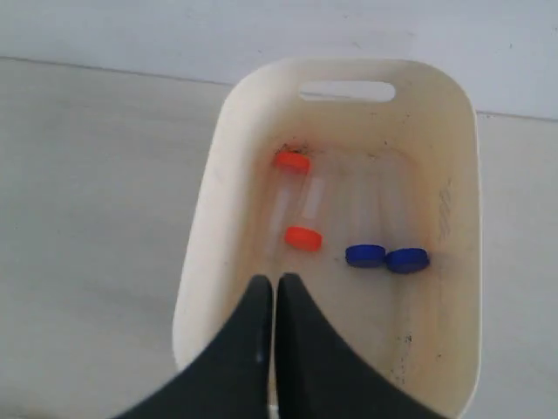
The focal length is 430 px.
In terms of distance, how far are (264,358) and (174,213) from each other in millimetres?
388

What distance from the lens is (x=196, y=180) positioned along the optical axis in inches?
18.09

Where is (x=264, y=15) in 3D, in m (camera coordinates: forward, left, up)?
(0.378, 0.011, 0.155)

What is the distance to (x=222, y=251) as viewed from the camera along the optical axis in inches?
13.21

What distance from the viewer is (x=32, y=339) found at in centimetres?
42.7

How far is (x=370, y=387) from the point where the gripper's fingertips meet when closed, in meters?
0.06

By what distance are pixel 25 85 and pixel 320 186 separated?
40.3cm

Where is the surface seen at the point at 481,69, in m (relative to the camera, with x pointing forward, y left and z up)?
(0.378, -0.178, 0.107)

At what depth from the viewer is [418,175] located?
0.41 meters

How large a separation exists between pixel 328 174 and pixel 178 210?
0.16m

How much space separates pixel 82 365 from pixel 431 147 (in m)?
0.38

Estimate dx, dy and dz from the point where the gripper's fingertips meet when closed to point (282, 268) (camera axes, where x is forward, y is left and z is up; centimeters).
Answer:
(28.5, -0.5, -4.0)

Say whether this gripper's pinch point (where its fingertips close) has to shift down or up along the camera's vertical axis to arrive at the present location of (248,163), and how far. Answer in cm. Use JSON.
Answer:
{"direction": "up", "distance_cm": 5.7}

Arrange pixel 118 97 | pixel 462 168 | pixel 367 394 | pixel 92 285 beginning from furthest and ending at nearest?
1. pixel 118 97
2. pixel 92 285
3. pixel 462 168
4. pixel 367 394

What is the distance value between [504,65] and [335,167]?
170 millimetres

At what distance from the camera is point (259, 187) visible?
41.7cm

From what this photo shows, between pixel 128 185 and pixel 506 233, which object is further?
pixel 128 185

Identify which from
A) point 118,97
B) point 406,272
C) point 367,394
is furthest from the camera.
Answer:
point 118,97

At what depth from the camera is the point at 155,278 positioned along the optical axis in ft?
1.40

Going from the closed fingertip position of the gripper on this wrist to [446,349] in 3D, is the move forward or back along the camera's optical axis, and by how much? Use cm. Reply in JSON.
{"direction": "forward", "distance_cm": 17.2}

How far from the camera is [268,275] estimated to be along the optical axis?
40.3 centimetres

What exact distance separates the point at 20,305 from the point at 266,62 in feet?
1.16

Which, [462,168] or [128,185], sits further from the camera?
[128,185]

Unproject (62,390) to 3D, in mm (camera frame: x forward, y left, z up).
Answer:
(405, 201, -185)

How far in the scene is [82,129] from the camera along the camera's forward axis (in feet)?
1.67

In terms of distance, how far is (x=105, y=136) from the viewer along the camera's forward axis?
1.640ft
